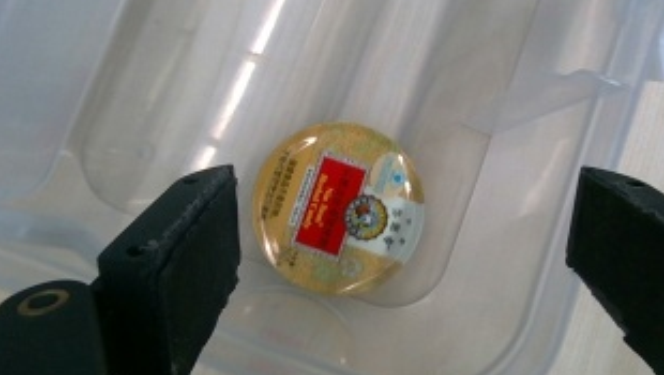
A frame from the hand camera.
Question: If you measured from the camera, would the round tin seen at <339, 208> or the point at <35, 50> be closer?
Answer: the round tin seen at <339, 208>

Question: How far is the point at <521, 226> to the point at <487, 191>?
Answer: 2.2 centimeters

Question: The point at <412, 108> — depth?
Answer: 21.6 centimeters

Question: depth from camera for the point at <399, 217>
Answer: 18.5 centimeters

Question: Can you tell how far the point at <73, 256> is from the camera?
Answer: 21.9 centimeters

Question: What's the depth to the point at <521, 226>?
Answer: 21.2 centimeters

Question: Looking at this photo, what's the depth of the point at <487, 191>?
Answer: 21.3 centimeters

